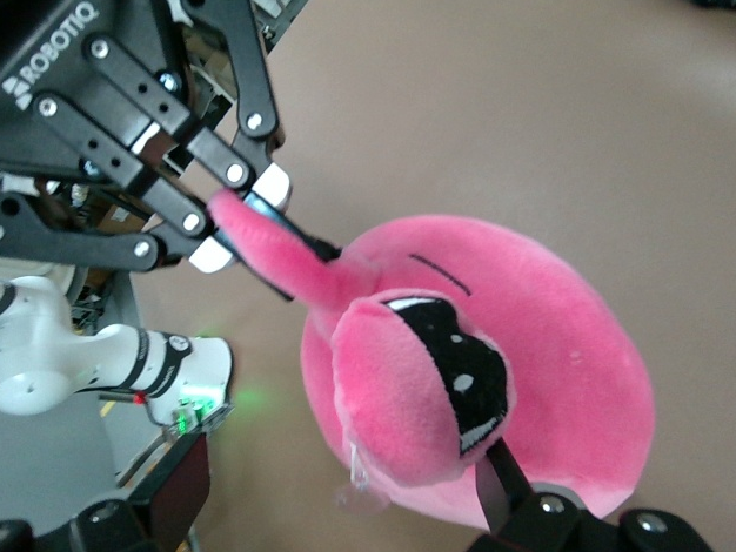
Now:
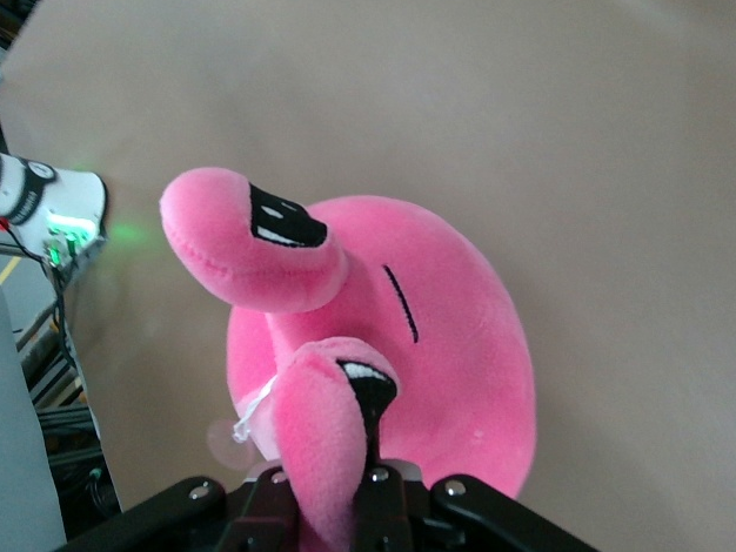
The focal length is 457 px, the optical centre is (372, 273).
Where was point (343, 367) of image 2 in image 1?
moved
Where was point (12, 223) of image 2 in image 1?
[149, 396]
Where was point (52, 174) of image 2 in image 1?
[187, 345]
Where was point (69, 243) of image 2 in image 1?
[197, 413]
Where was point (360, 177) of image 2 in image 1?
hidden
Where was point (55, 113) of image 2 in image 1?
[183, 278]
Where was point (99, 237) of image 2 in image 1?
[223, 404]
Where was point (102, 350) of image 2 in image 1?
[225, 531]
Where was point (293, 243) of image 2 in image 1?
moved
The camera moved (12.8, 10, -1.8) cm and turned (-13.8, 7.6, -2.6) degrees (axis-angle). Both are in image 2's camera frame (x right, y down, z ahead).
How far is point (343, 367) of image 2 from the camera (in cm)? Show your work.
Match in image 1: it moved, so can't triangulate
Depth by eye ≈ 14.2 cm
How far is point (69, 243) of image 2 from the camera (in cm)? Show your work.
Match in image 1: (197, 413)
Lens distortion: small
Without the rotation = (197, 413) rotated by (13.8, -7.6, 2.6) degrees = (129, 294)
Parallax in x = 129 - 69 = 60 px
Pixels from centre = 129 - 372 = -243 px
Depth = (focal length · move right - pixels from centre · move ahead) / parallax = (457 · 12.8 - (-243) · (-1.8)) / 60 = (5849.6 - 437.4) / 60 = 5412.2 / 60 = 90.2 cm
